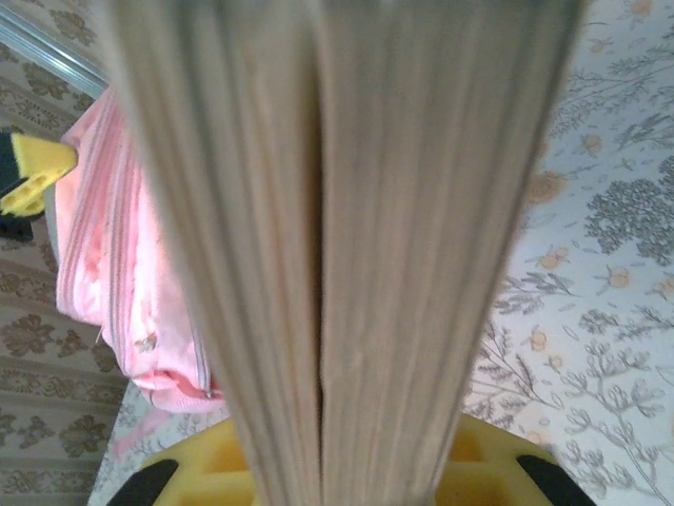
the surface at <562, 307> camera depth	30 centimetres
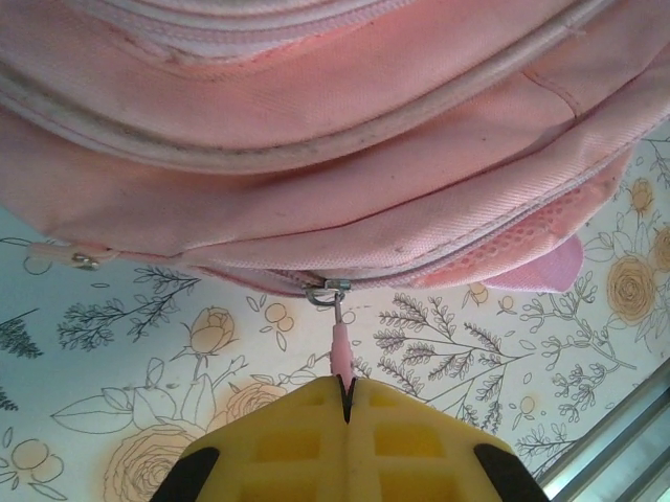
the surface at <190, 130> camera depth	10 centimetres
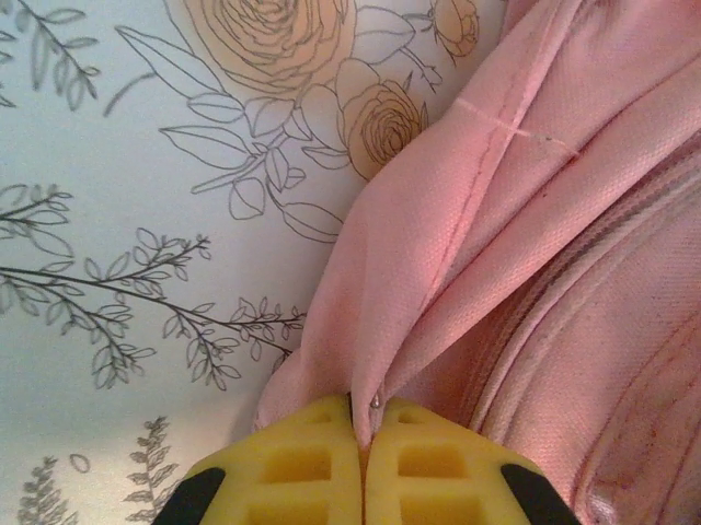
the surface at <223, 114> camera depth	9 centimetres
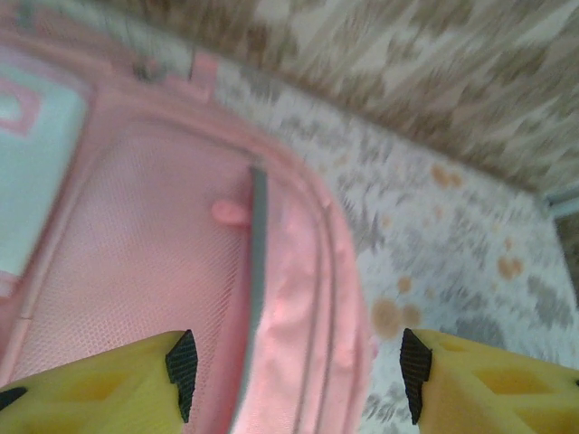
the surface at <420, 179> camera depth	53 centimetres
